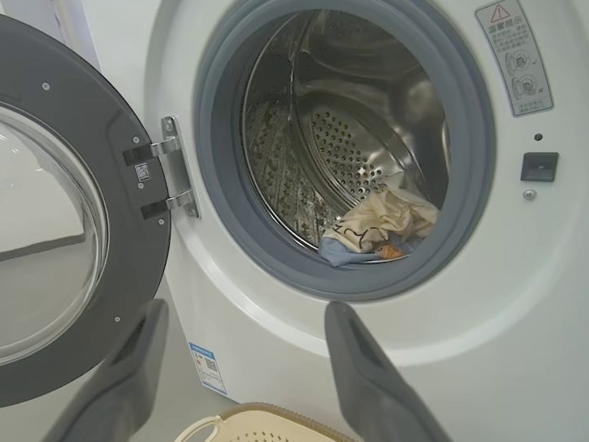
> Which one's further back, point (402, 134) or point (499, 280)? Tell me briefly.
Point (402, 134).
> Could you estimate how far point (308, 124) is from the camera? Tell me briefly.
Maybe 32.7 inches.
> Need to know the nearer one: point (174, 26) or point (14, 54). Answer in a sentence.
That would be point (14, 54).
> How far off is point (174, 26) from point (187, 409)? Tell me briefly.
Best guess: 25.3 inches.
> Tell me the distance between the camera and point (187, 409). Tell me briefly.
Looks like 28.1 inches.
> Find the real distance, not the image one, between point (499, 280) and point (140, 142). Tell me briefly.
About 16.6 inches, straight-line.
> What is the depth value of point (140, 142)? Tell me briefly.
19.5 inches, roughly.
